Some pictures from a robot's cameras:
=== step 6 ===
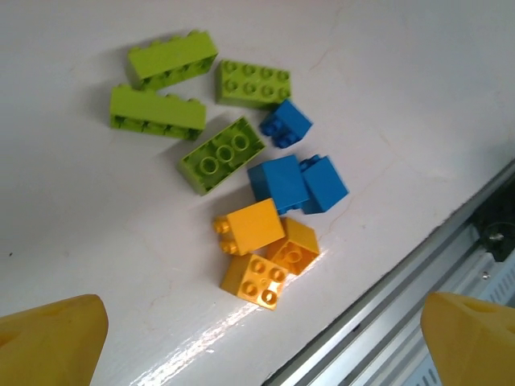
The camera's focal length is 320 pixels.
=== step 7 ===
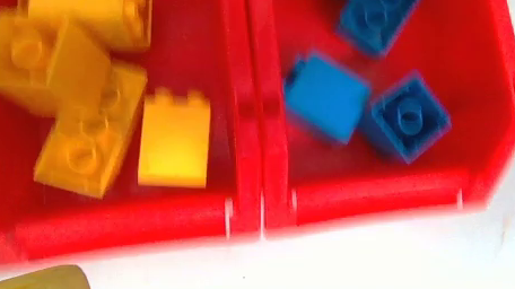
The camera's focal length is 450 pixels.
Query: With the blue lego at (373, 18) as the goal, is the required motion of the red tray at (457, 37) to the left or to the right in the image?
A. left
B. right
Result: A.
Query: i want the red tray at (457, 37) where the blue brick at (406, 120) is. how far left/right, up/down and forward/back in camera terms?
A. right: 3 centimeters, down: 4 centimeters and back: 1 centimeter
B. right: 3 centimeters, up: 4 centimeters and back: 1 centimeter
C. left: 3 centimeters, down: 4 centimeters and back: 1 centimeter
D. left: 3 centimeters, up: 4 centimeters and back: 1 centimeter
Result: C.
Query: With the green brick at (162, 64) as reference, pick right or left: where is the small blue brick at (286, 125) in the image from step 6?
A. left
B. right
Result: B.
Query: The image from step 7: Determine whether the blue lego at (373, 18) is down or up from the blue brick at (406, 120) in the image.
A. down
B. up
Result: B.
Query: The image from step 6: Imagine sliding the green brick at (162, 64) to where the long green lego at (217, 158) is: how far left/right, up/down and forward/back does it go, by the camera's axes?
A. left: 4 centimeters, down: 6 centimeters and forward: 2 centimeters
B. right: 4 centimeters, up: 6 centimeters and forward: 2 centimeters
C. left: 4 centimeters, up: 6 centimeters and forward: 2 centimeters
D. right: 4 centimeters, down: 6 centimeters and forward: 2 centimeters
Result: D.
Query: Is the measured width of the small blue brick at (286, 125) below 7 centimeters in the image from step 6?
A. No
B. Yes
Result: B.
